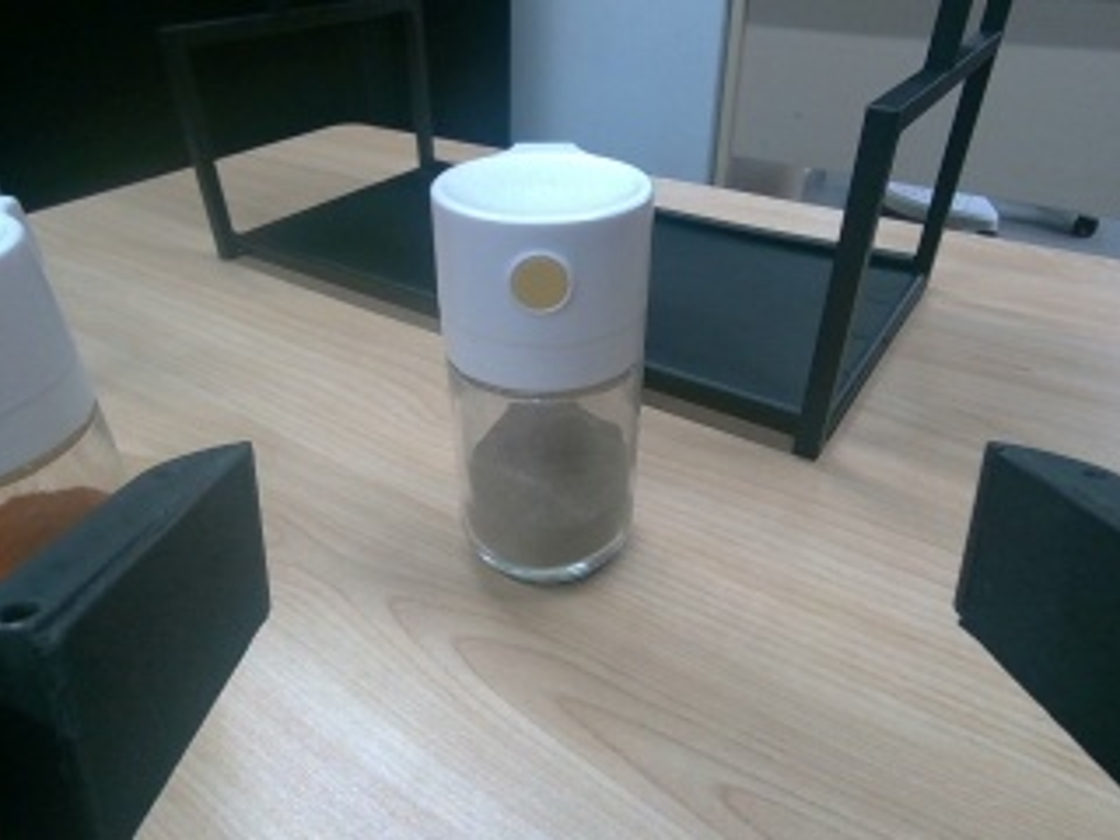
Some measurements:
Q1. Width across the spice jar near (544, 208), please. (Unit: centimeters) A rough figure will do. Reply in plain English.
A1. The real width of the spice jar near (544, 208) is roughly 6 centimeters.

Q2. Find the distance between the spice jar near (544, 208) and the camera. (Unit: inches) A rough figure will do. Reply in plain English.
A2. The spice jar near (544, 208) appears at a camera distance of 8 inches.

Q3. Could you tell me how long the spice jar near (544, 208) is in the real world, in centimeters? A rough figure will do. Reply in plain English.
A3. The longest visible dimension of the spice jar near (544, 208) is 15 centimeters.

